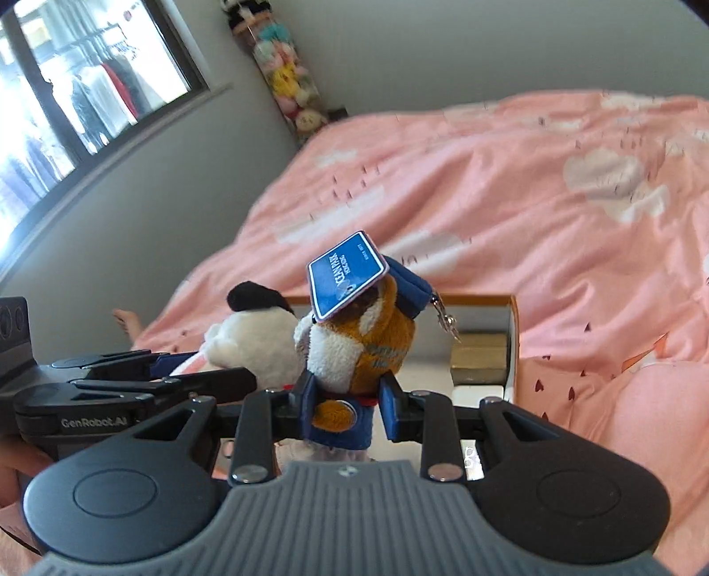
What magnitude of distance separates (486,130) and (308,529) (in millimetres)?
816

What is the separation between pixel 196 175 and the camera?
4.842 feet

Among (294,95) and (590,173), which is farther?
(294,95)

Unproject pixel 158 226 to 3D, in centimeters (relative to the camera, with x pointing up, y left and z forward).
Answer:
(32.9, 89.0, 133.7)

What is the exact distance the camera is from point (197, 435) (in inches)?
2.66

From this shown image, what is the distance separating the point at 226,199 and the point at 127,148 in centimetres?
63.0

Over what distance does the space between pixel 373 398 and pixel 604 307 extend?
34.2cm

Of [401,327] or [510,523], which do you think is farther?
[401,327]

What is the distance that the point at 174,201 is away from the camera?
1396mm

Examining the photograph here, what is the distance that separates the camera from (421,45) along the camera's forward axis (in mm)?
1407

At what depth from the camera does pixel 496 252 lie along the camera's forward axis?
1.277 ft

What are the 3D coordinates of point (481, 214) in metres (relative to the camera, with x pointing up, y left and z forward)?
(0.117, -0.187, 0.431)

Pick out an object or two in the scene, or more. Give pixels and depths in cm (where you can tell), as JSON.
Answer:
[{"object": "window", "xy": [67, 102]}, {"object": "box", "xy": [512, 337]}, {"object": "red panda plush", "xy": [359, 346], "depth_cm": 12.2}, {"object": "small brown block", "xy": [479, 361], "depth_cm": 31.3}, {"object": "blue Ocean Park tag", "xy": [346, 275], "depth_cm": 12.8}]

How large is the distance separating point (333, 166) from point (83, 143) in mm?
1227

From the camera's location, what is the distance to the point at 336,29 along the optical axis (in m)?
1.478

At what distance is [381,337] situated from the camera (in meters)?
0.124

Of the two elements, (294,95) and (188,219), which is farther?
(294,95)

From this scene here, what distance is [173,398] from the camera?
0.471 ft
